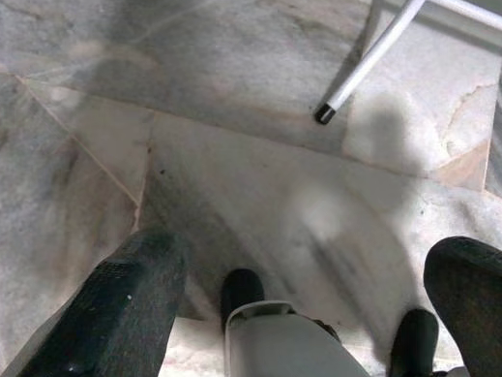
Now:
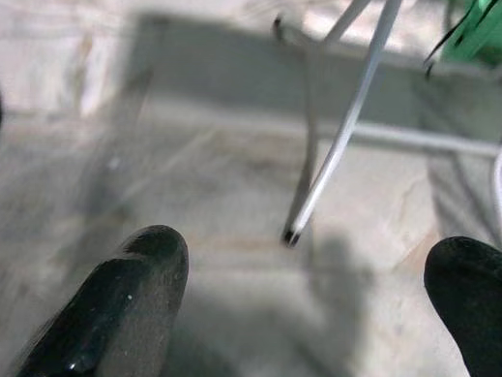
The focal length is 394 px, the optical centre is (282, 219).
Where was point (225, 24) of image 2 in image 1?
out of view
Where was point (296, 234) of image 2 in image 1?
[331, 110]
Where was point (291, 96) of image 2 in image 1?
out of view
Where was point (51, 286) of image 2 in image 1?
[63, 109]
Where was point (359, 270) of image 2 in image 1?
[389, 166]
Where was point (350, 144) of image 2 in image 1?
[418, 22]
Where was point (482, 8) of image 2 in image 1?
out of view
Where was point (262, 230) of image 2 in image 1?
[295, 99]
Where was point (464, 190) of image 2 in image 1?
out of view
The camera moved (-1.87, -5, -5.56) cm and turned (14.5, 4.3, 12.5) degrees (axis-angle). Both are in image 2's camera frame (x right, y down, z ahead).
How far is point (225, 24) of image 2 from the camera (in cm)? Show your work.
Match in image 1: out of view, so can't triangulate
Depth by eye ≈ 97.8 cm
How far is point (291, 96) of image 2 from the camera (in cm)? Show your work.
Match in image 1: out of view, so can't triangulate
Depth by eye ≈ 94.2 cm
